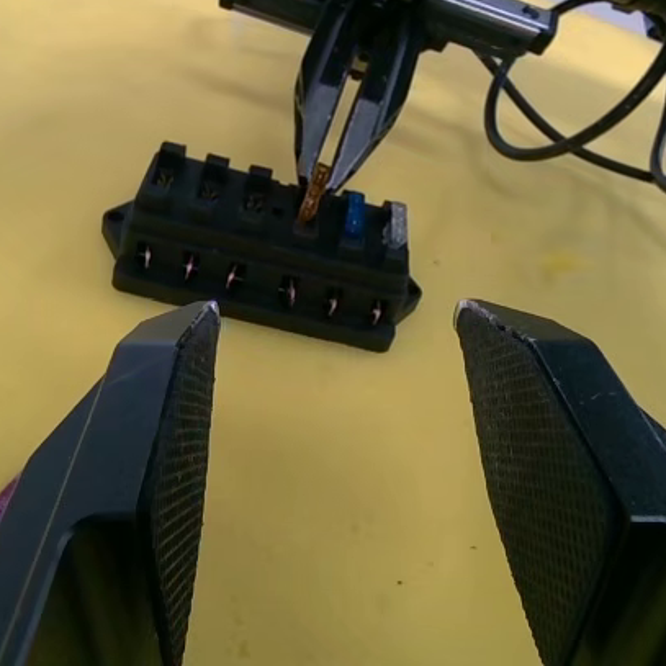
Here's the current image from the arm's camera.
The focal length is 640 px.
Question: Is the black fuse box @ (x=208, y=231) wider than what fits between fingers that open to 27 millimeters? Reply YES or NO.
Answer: YES

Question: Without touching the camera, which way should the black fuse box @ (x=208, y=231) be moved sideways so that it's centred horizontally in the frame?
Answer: right

